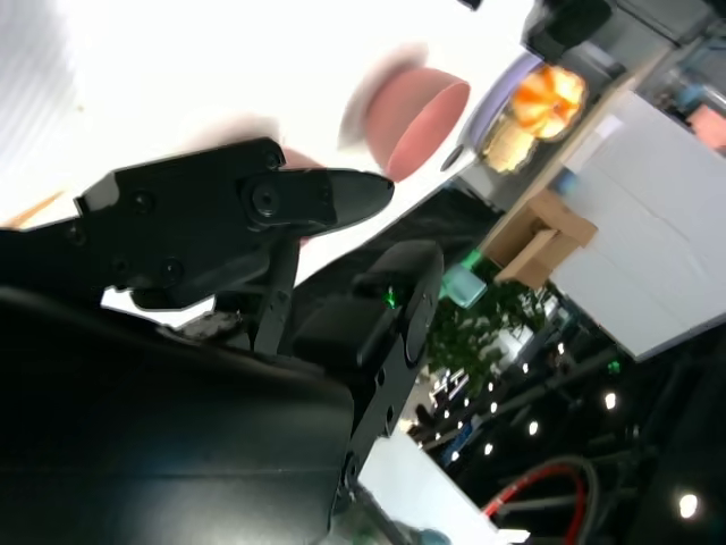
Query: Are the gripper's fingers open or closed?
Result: The gripper is open, with a gap between its two fingers.
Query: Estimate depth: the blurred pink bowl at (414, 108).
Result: 0.380 m
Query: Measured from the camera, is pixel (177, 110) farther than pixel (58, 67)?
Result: Yes
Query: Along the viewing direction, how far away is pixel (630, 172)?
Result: 1.848 m
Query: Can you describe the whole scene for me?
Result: A black robot gripper reaches over a white table with a pink bowl on it, and a purple dish holding an orange-and-white striped item sits near the table's edge. The view is tilted, and beyond the table there is an open cardboard box, a green plant and a dark ceiling area with small bright lights.
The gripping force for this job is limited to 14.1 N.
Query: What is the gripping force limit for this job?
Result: The gripping force limit is 14.1 N.
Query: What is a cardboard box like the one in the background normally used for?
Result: It is normally used for storing or shipping things.
